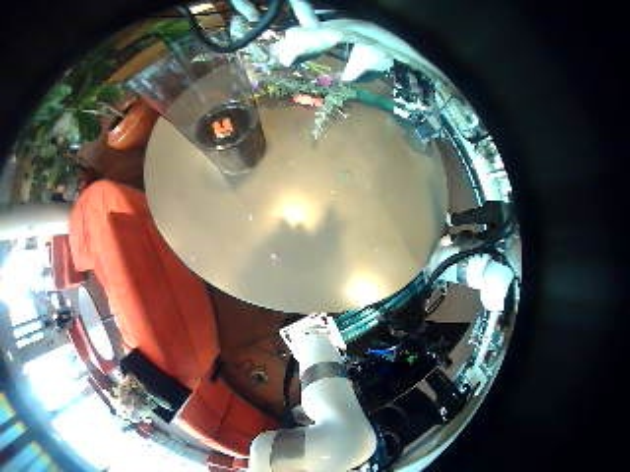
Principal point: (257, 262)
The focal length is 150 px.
Point (237, 315) further away than point (266, 272)?
Answer:
Yes.
Do you think point (251, 282) or point (144, 286) is closer to the camera?
Answer:
Point (251, 282).
I want to know how far point (260, 189) is from the camera. Round it.
Answer:
27 centimeters.
the depth at point (284, 140)? Round it.
Answer:
25 centimeters.
Work out how far point (213, 270) is from the camera's viewpoint. Round it.
Answer:
30 centimeters.
Estimate, in the real 3D scene, the distance from point (213, 270) to point (237, 315). Round it.
Answer:
84 centimeters.
